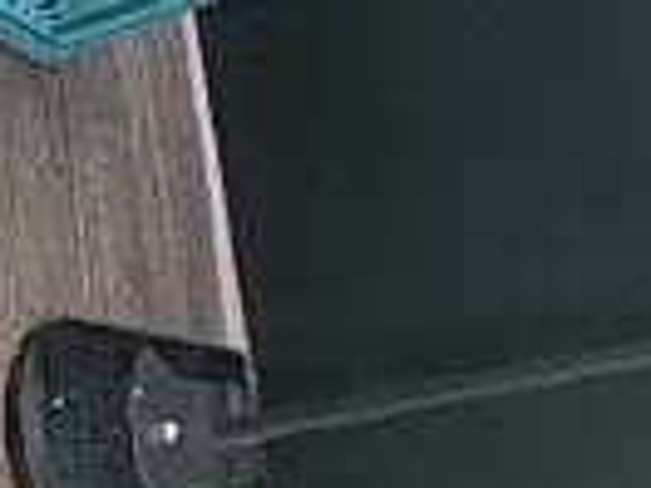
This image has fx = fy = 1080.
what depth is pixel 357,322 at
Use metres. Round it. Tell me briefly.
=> Looking through the camera, pixel 357,322 is about 0.50 m away.
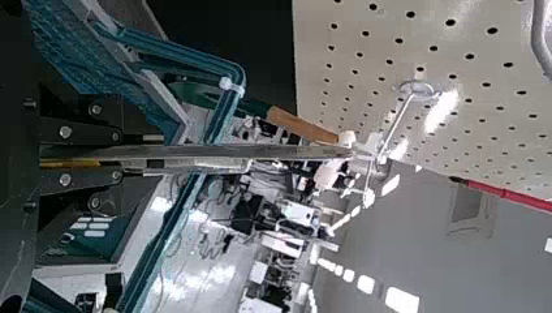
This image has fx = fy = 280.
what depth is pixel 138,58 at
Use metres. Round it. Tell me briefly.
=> Looking through the camera, pixel 138,58 is about 0.25 m away.
